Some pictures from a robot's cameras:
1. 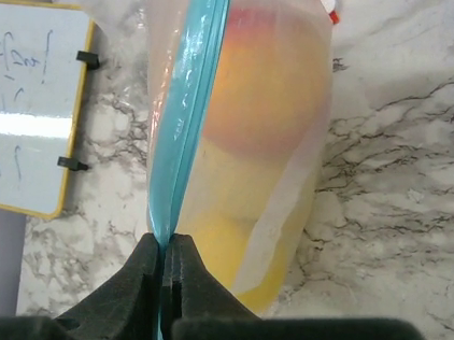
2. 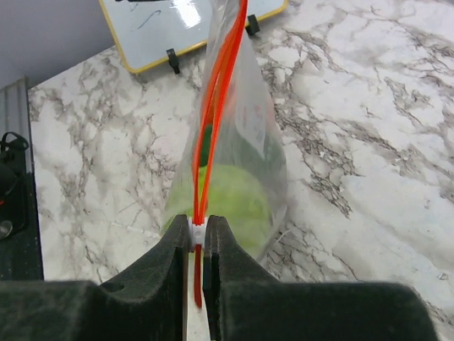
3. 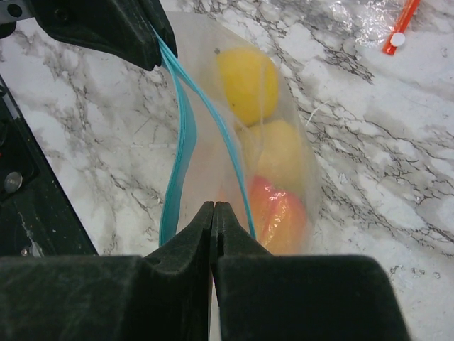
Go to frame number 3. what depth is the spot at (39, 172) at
Approximately 38.6 cm

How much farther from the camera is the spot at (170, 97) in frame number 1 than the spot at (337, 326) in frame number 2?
10.2 cm

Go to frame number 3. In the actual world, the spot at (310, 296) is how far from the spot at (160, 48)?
Approximately 10.8 cm

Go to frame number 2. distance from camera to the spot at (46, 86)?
Approximately 66.5 cm

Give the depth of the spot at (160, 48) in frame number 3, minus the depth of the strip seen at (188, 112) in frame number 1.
-2.1 cm

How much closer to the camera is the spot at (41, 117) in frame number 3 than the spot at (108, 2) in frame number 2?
16.4 cm

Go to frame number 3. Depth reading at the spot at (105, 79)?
Approximately 40.2 cm

